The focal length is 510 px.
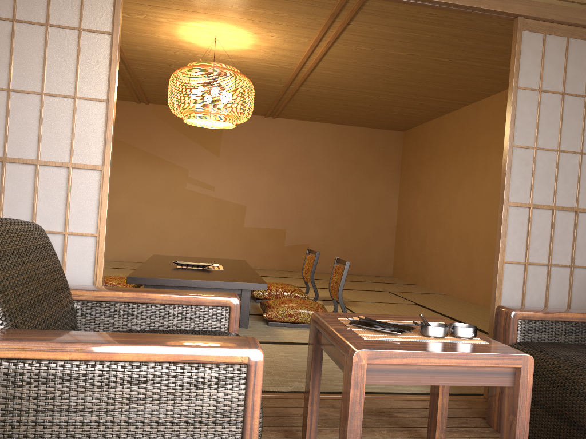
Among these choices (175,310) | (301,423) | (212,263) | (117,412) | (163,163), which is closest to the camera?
(117,412)

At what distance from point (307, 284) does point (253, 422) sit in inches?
172

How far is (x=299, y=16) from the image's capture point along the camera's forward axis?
13.6 feet

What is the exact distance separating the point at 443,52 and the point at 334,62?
1.10 m

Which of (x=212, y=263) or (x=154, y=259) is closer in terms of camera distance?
(x=212, y=263)

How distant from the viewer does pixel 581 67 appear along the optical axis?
12.7 feet

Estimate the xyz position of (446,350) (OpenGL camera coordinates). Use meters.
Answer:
(0.43, -0.34, -1.42)

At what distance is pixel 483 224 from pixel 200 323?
4.91m

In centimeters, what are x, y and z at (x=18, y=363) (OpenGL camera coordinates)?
(-59, -29, -109)

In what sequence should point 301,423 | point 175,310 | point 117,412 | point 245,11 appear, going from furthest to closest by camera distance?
point 245,11 → point 301,423 → point 175,310 → point 117,412

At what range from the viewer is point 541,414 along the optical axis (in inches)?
75.0

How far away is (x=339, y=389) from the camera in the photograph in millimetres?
2548

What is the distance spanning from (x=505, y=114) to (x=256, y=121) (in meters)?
3.93

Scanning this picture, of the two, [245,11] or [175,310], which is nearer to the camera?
[175,310]

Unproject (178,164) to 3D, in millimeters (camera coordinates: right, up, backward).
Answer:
(-1819, 1036, -8044)

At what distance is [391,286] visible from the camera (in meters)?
7.34

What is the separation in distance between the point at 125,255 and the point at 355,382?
7.15 m

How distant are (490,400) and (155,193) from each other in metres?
6.66

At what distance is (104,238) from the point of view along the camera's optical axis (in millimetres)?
2220

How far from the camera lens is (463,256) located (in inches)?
253

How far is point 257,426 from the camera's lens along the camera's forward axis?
46.7 inches

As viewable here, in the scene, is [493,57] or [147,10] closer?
[147,10]

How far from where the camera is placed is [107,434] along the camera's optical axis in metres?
1.12
